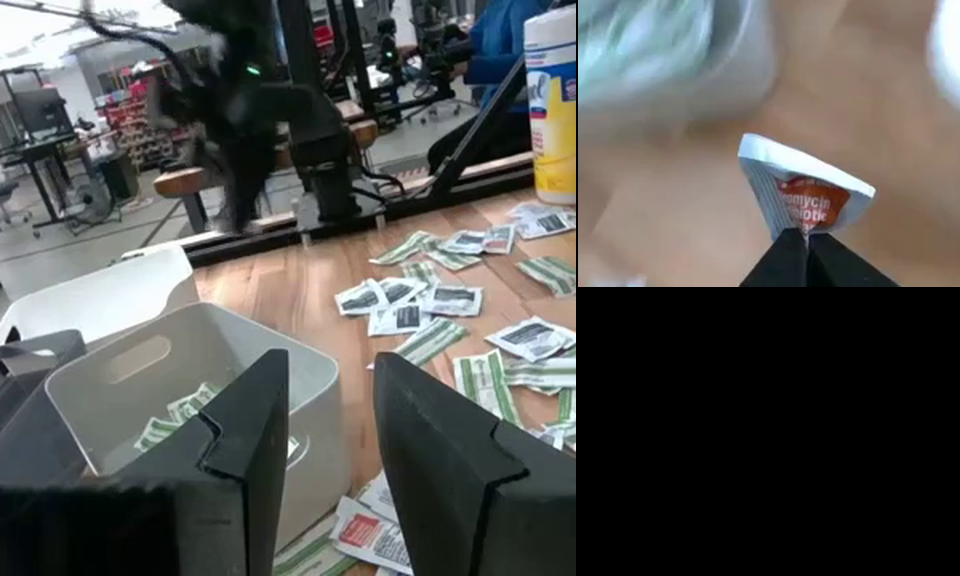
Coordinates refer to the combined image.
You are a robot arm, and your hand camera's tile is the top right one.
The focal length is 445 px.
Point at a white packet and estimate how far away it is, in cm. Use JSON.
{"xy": [809, 190], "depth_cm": 11.1}
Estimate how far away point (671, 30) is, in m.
0.241
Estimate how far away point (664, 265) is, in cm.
23.1
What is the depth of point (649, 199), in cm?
23.7
